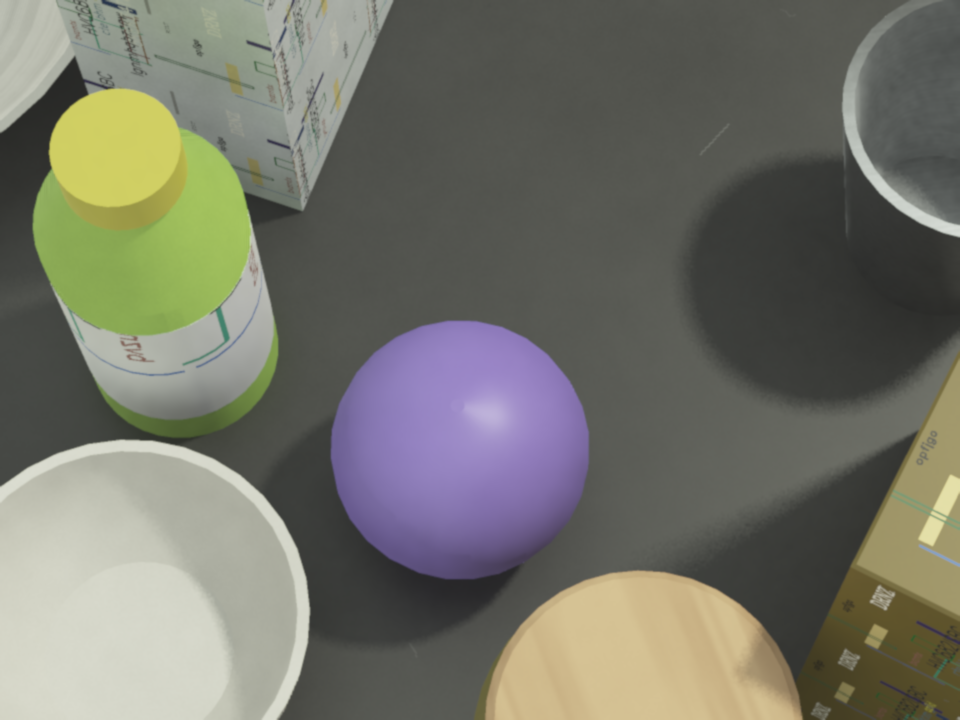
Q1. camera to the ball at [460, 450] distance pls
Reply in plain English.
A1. From the viewpoint of this photo, the ball at [460, 450] is 58.9 centimetres away.

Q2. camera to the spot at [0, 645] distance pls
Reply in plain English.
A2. From the viewpoint of this photo, the spot at [0, 645] is 62.5 centimetres away.

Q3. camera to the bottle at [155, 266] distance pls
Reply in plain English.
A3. From the viewpoint of this photo, the bottle at [155, 266] is 56.8 centimetres away.

